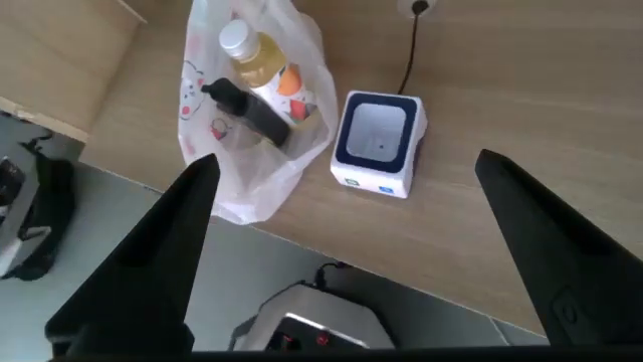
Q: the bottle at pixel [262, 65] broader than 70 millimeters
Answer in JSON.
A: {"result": false}
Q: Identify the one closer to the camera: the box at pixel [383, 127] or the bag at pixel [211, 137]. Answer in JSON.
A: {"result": "box"}
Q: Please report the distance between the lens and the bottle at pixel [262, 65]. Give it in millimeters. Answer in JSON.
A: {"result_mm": 379}
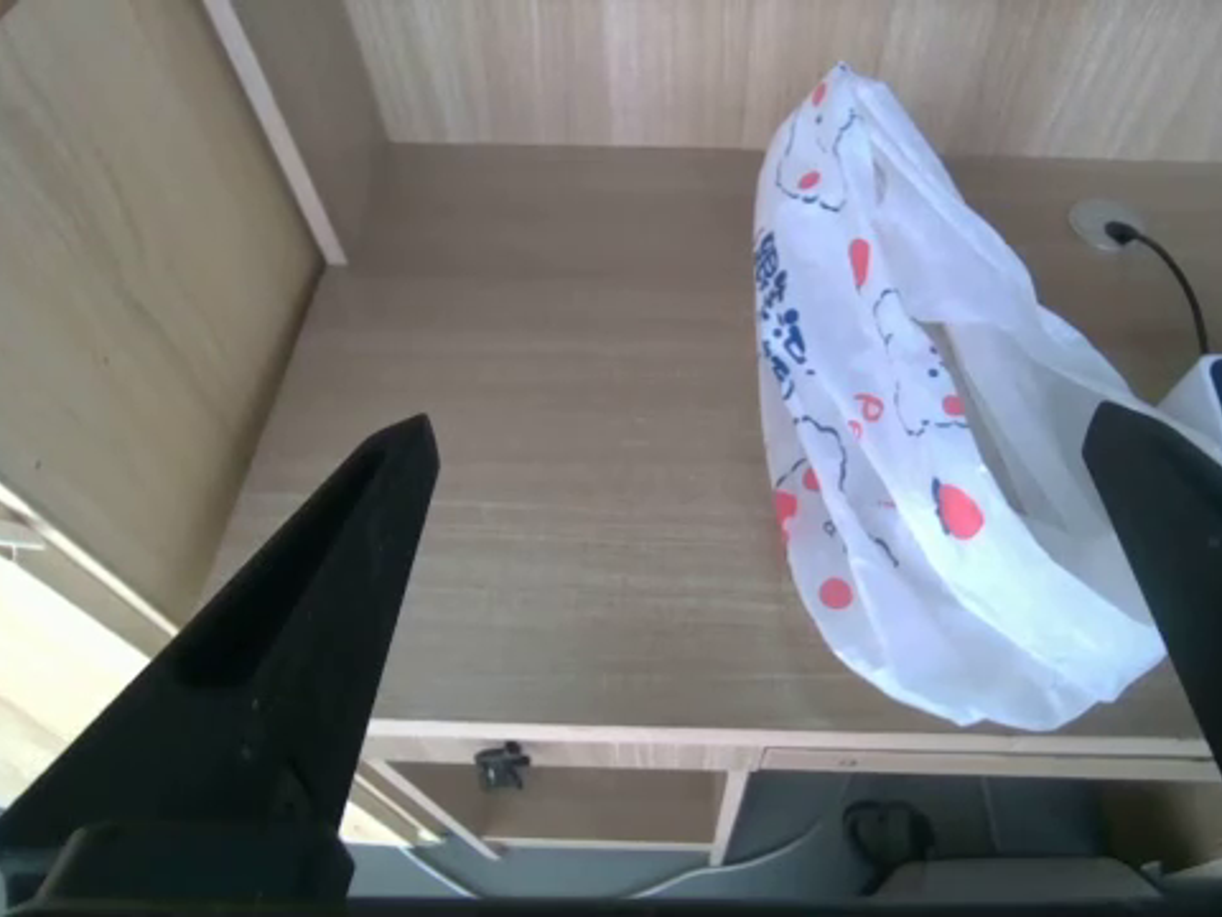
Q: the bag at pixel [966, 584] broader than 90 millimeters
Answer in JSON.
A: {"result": true}
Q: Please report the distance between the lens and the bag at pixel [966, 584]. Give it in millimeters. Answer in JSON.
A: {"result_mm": 395}
